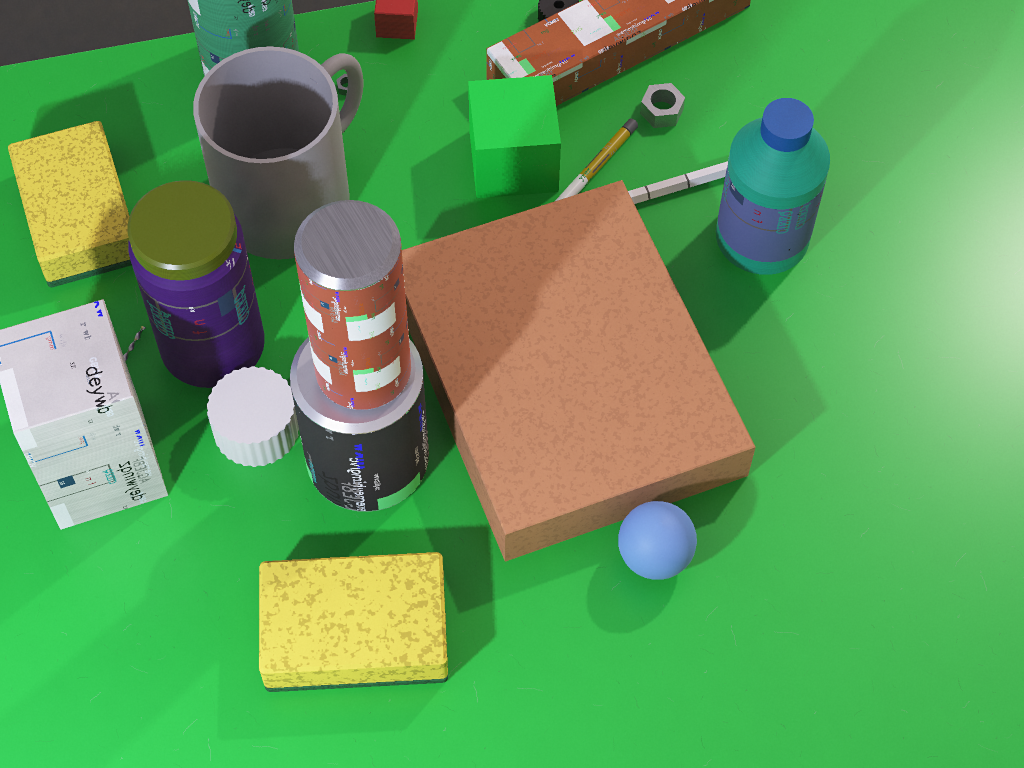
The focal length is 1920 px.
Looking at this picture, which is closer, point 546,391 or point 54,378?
point 54,378

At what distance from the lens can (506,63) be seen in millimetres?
1263

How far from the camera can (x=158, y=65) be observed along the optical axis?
1.30 m

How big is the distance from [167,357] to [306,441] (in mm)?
124

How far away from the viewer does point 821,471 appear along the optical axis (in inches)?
45.68

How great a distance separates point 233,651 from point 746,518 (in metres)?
0.31

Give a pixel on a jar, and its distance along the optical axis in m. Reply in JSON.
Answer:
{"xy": [195, 281], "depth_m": 1.078}

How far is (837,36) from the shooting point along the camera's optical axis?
132.0 centimetres

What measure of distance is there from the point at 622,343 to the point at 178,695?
1.090 ft

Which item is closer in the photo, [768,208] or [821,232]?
[768,208]

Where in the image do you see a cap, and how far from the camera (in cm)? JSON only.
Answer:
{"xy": [253, 416], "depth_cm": 114.1}

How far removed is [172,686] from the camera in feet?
3.58

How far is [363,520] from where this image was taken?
1.14 metres

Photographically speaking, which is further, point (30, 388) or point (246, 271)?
point (246, 271)

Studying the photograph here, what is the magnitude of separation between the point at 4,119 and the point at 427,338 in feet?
1.14

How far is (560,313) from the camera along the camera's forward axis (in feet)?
3.82

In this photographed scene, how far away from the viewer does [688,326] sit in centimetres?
116.2

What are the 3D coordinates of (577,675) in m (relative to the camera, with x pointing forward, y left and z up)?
(1.097, -0.037, -0.167)

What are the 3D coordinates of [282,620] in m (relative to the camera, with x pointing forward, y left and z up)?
(1.077, 0.129, -0.133)
